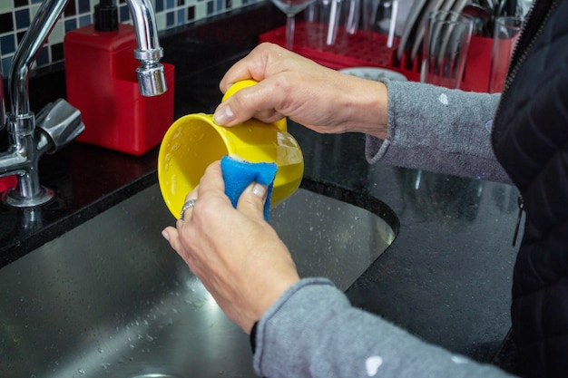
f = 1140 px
depth of the red dish rack at column 377, row 53
Use m. Return JSON.
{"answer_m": 1.57}
Estimate the camera's range to the drinking glass at column 445, row 48. Use m. Return JSON.
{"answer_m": 1.42}
